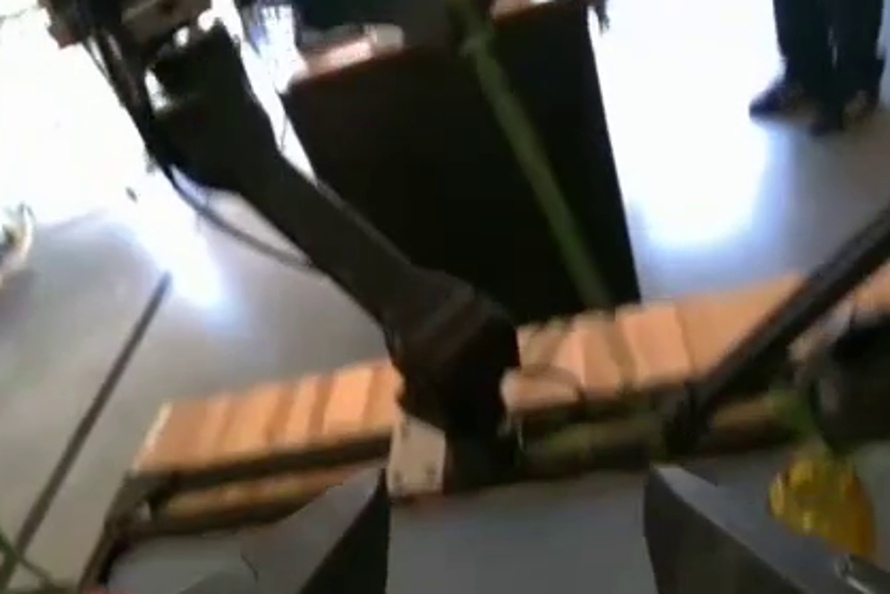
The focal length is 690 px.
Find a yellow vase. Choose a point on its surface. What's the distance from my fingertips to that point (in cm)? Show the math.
Where the fingertips would meet: pixel (515, 501), depth ≈ 11.0 cm
Yellow vase: pixel (820, 501), depth ≈ 35.9 cm
Forward = object depth − fingertip depth = 35.9 − 11.0 = 24.9 cm
Right of the fingertips ≈ 18.3 cm
Down from the fingertips ≈ 4.4 cm
Total distance = √(forward² + right² + down²) = √(24.9² + 18.3² + 4.4²) = 31.2 cm
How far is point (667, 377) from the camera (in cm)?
56.1
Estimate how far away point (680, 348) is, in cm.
59.2
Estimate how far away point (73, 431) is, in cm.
244.1
